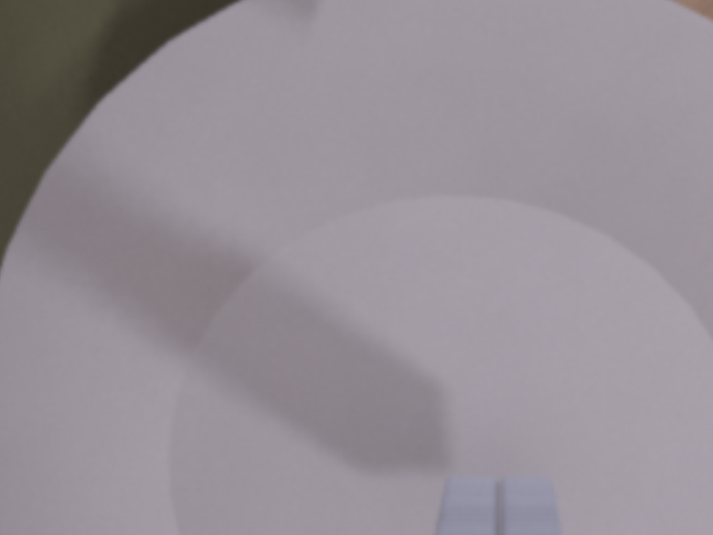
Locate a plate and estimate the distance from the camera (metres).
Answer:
(431, 316), 0.140 metres

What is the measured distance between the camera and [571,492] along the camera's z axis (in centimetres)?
13.6

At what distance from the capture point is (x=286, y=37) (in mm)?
135

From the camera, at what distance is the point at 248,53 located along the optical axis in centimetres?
13.6

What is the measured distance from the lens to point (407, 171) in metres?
0.139

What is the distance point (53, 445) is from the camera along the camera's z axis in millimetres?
149

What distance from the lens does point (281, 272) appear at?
146 mm

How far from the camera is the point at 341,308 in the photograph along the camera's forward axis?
14.4 cm
